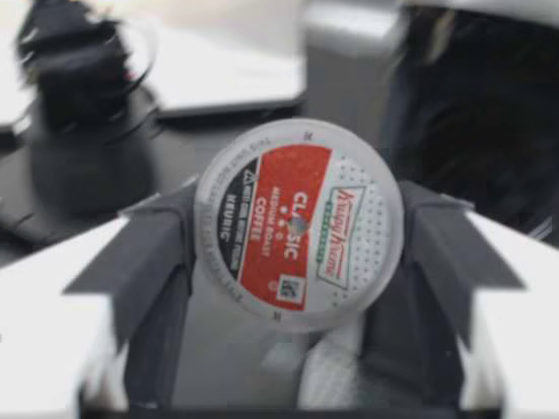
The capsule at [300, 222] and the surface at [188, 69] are 0.818 m apart.
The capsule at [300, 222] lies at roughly 0.118 m from the camera.
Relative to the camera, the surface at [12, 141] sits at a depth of 0.749 m.
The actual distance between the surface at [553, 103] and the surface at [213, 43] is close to 0.759 m.
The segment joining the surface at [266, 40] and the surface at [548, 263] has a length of 0.897 m.
